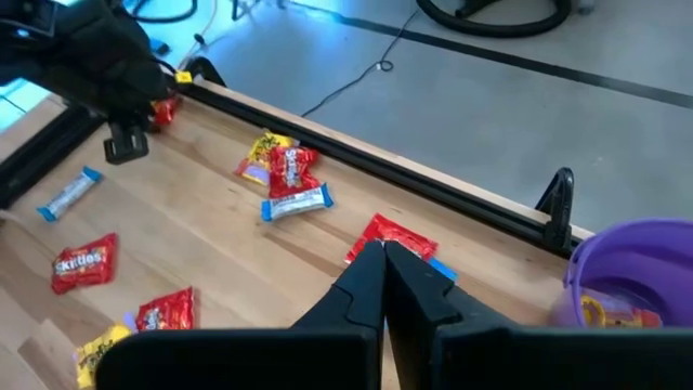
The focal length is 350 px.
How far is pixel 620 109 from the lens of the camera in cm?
148.2

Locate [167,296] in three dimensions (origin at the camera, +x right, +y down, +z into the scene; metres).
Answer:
(-0.224, 0.121, 0.420)

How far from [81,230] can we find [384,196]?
0.43 meters

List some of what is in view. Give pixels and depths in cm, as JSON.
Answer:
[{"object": "purple bowl", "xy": [639, 270], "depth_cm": 32.1}]

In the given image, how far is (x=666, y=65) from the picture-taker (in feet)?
5.13

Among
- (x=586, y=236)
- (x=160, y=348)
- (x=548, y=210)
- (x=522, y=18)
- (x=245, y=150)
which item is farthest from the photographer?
(x=522, y=18)

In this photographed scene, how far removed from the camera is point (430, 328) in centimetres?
6.1

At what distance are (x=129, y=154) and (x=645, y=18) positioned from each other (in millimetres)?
2311

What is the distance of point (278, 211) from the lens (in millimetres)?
436

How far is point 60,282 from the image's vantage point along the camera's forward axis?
1.467 feet

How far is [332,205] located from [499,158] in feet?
3.91

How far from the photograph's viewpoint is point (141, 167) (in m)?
0.54

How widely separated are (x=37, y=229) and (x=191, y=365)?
653 millimetres

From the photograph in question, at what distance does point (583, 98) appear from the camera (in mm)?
1542

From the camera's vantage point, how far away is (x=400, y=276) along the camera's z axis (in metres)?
0.08

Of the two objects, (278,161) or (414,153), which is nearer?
(278,161)

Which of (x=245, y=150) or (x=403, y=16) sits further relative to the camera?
(x=403, y=16)

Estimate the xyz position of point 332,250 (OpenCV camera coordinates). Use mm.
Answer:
(-24, 66, 422)
